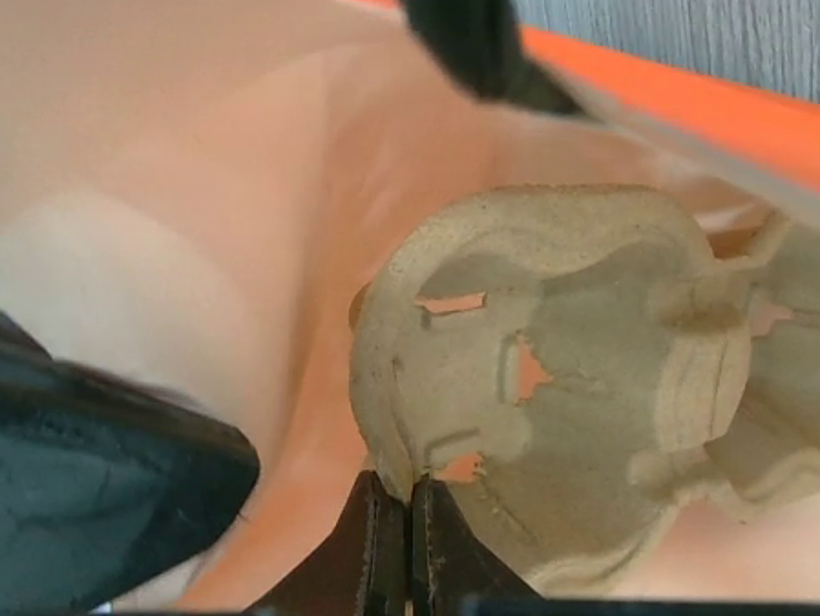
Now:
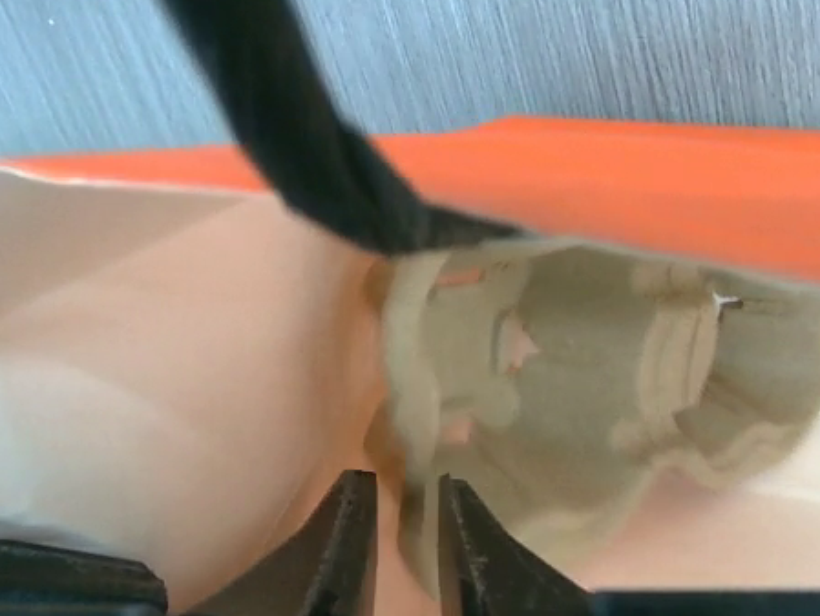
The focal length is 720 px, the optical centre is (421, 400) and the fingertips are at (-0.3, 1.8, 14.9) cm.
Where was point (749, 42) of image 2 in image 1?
out of view
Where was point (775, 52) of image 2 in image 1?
out of view
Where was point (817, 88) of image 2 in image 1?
out of view
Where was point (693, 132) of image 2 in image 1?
[776, 97]
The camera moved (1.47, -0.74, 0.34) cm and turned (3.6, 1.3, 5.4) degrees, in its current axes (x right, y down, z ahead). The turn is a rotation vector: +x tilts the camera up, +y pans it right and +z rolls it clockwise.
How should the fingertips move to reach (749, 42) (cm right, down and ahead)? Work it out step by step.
Match in image 1: out of view, so can't triangulate
Estimated depth ~ 25.4 cm
Right of the camera ~ 11.7 cm
Down from the camera ~ -12.8 cm
Offset = (right, down, depth) - fingertips = (11.7, -12.8, 25.4) - (-0.3, 1.8, 14.9) = (12.0, -14.6, 10.5) cm
Would closing now pinch that exact spot? no
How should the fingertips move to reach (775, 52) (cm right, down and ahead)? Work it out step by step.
Match in image 1: out of view, so can't triangulate
Estimated depth ~ 25.1 cm
Right of the camera ~ 12.5 cm
Down from the camera ~ -12.3 cm
Offset = (right, down, depth) - fingertips = (12.5, -12.3, 25.1) - (-0.3, 1.8, 14.9) = (12.8, -14.1, 10.2) cm
Would closing now pinch that exact spot? no
